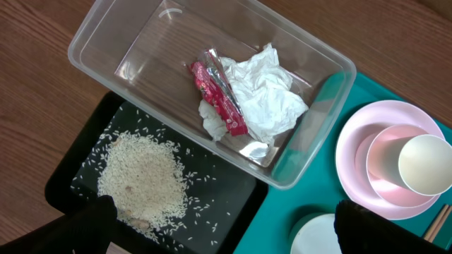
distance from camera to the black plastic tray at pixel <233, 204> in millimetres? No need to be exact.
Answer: 362
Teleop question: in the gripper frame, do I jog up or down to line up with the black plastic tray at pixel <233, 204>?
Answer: down
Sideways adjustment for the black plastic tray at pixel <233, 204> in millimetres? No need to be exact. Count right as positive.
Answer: +10
